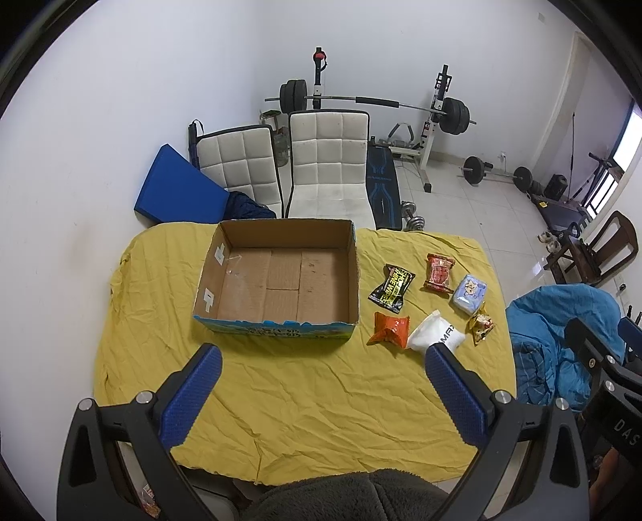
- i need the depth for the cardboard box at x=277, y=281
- Roughly 0.607 metres.
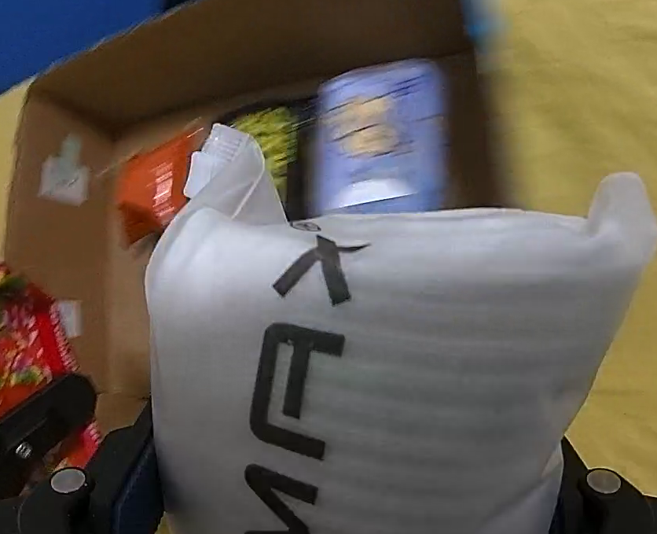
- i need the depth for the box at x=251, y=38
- Roughly 0.278 metres.
